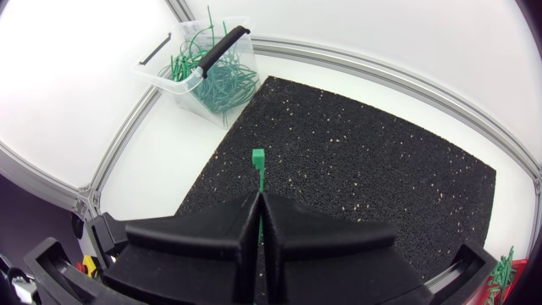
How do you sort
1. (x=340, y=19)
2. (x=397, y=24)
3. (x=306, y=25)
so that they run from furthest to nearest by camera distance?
(x=306, y=25), (x=340, y=19), (x=397, y=24)

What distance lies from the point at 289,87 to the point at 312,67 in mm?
97

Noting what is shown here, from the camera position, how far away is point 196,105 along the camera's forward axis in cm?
35.1

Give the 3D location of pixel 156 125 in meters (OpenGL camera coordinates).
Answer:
(-0.313, 0.051, -0.503)

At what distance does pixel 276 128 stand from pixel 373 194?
0.693ft

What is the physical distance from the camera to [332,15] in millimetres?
328

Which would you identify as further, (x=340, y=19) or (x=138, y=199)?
(x=138, y=199)

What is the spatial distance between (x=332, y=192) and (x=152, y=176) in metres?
0.406

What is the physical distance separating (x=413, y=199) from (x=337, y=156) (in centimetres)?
15.7

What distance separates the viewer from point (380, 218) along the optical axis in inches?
9.44

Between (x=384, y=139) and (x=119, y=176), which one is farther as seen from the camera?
(x=119, y=176)

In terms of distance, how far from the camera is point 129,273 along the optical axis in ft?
0.086

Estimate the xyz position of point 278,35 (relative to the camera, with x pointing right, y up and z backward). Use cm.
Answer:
(4.1, 29.4, -46.5)

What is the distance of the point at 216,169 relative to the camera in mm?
361

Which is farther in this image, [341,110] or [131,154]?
[131,154]

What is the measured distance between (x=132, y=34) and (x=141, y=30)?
0.104 ft

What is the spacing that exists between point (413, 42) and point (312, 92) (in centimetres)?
25.4

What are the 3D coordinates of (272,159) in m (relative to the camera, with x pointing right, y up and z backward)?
(0.016, -0.029, -0.338)

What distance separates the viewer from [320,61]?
41.9 cm

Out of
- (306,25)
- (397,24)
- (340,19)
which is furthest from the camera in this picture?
(306,25)

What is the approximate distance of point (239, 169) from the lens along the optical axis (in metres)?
0.348

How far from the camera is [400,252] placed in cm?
20.3

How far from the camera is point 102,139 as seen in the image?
46.6 cm
